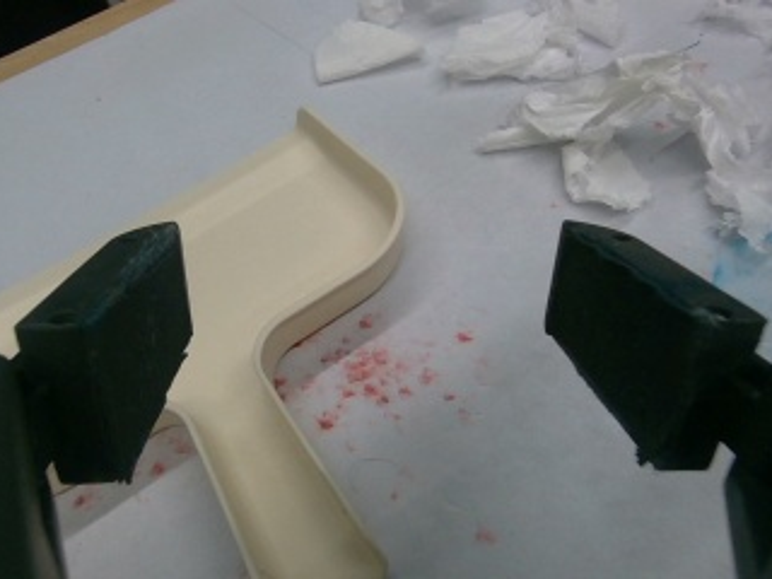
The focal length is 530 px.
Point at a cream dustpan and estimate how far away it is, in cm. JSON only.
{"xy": [290, 223], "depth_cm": 20.8}
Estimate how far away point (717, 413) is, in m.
0.08
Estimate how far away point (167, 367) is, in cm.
9.7
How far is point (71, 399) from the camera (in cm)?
7.4
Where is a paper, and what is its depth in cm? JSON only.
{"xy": [363, 47], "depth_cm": 27.5}
